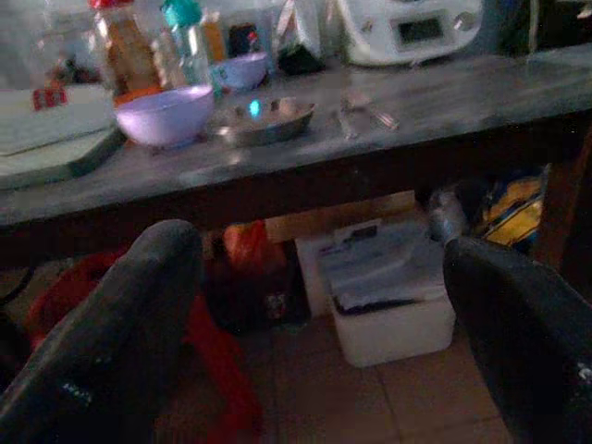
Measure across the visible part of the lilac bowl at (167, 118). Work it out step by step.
Actual size ≈ 12.7 cm
Endpoints: (122, 129), (213, 108)
Apparent size = √((213 − 122)² + (129 − 108)²) = 93 px
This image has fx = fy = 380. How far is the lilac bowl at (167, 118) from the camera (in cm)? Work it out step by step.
Depth = focal length × actual size / apparent size = 380 × 12.7 / 93 = 51.9 cm
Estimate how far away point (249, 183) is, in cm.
45.0
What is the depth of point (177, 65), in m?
0.713
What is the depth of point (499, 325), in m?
0.078
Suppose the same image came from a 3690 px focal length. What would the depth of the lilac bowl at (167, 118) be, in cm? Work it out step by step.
Depth = focal length × actual size / apparent size = 3690 × 12.7 / 93 = 503.9 cm
